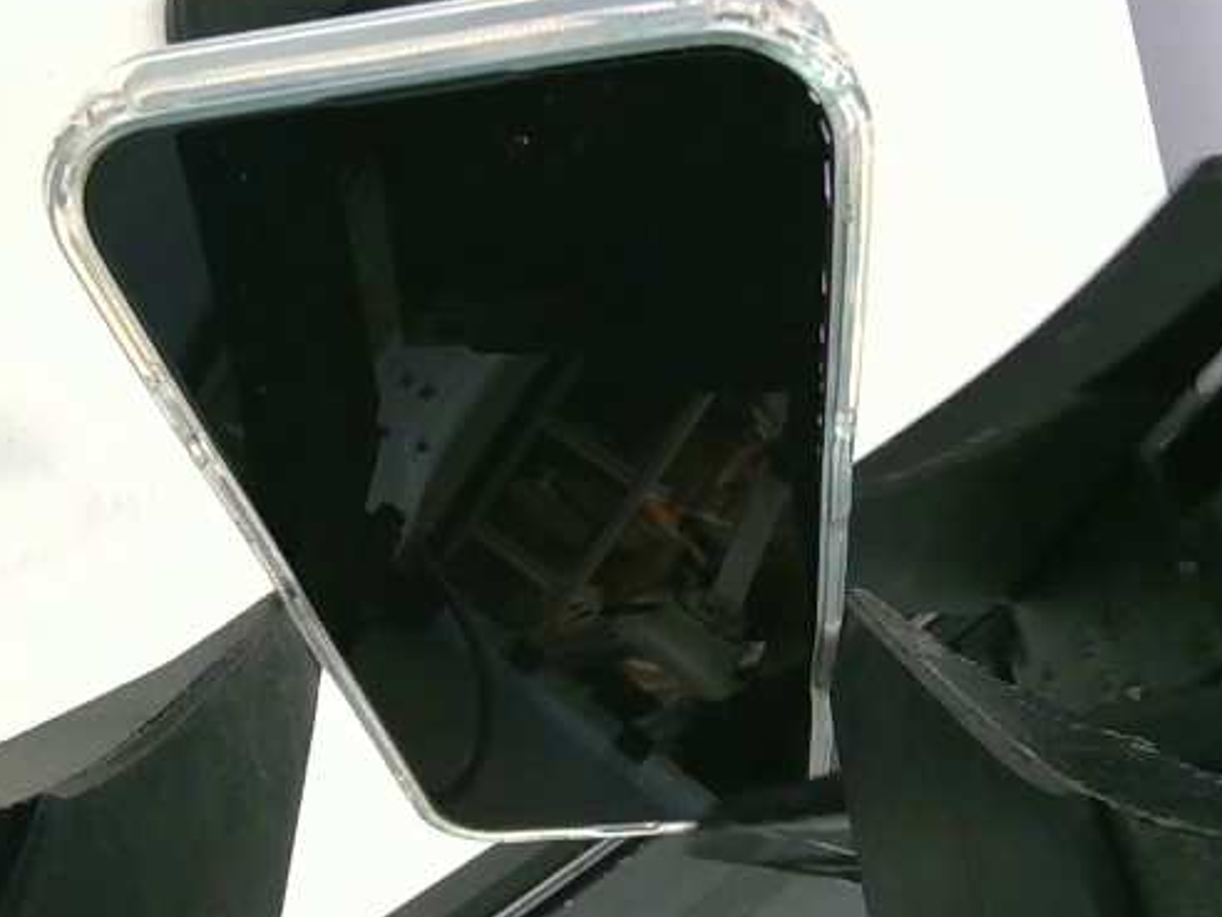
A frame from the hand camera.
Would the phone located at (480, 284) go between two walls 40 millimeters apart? Nope.
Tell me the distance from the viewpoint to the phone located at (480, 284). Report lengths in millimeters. About 98 millimeters.
